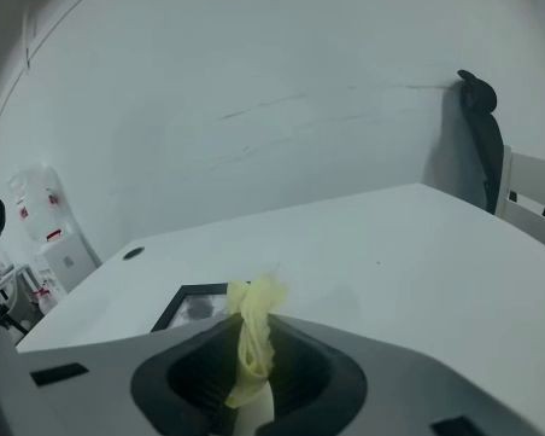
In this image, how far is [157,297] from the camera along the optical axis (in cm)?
23.3

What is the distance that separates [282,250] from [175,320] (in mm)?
180

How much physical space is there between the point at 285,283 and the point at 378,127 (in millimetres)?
679

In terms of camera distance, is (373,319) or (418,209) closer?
(373,319)

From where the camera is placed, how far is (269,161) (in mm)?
657

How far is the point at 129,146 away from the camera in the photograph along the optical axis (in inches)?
24.84

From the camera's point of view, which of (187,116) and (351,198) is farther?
(187,116)

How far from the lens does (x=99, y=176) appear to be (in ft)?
2.225

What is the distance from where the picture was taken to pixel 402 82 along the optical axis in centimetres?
52.5

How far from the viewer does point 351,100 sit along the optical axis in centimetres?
56.7

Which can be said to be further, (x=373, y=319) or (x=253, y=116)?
(x=253, y=116)

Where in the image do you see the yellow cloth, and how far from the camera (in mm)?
(255, 324), 92 mm

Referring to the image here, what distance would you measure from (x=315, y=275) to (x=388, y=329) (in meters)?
0.103

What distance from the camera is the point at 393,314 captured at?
141mm

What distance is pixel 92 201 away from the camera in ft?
2.385

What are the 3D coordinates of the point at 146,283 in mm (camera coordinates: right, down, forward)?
(-224, 117, 272)

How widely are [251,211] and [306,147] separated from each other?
32.5 cm

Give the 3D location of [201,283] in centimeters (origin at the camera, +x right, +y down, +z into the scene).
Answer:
(-10.4, 9.7, 25.0)
